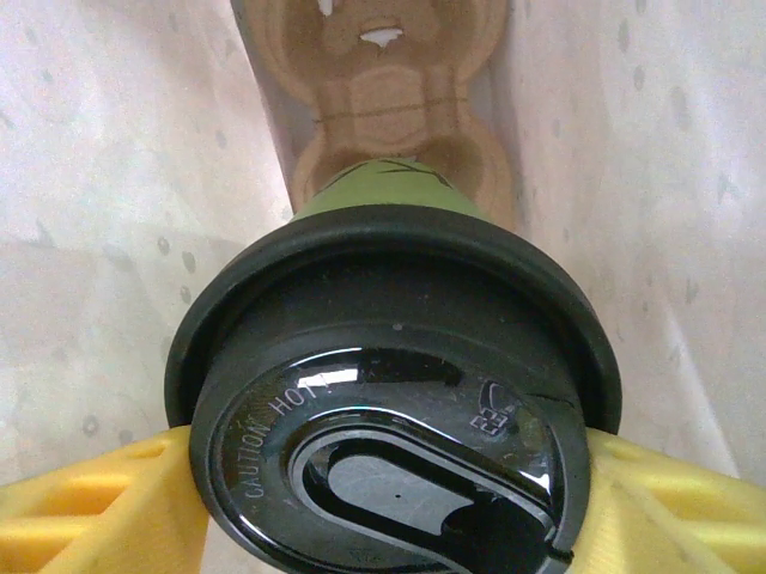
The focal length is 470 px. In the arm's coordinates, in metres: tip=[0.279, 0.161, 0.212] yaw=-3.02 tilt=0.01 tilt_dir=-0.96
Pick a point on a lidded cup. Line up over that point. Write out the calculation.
Lidded cup: pixel (395, 395)
Spot straight below the gripper: (387, 455)
Error right in the image ≈ 0.001 m
Error up in the image ≈ 0.028 m
Image right, in the arm's axes = (cos(yaw), sin(yaw)) = (cos(-3.02), sin(-3.02)) = (-0.993, -0.121)
Image up, in the arm's axes = (-sin(yaw), cos(yaw)) = (0.121, -0.993)
Move = error right × image right + error up × image up = 0.001 × (-0.993, -0.121) + 0.028 × (0.121, -0.993) = (0.002, -0.028) m
New position = tip + move = (0.279, 0.161) + (0.002, -0.028) = (0.281, 0.133) m
Length of the move = √(0.002² + (-0.028)²) = 0.028 m
Lined up to begin with (within 0.02 m)? 0.028 ≥ 0.02, so no
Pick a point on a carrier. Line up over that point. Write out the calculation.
Carrier: pixel (389, 72)
Spot straight below the gripper: (387, 455)
Error right in the image ≈ 0.000 m
Error up in the image ≈ 0.066 m
Image right, in the arm's axes = (cos(yaw), sin(yaw)) = (cos(-3.02), sin(-3.02)) = (-0.993, -0.121)
Image up, in the arm's axes = (-sin(yaw), cos(yaw)) = (0.121, -0.993)
Move = error right × image right + error up × image up = 0.000 × (-0.993, -0.121) + 0.066 × (0.121, -0.993) = (0.008, -0.066) m
New position = tip + move = (0.279, 0.161) + (0.008, -0.066) = (0.287, 0.095) m
Length of the move = √(0.008² + (-0.066)²) = 0.066 m
Lined up to begin with (within 0.02 m)? 0.066 ≥ 0.02, so no
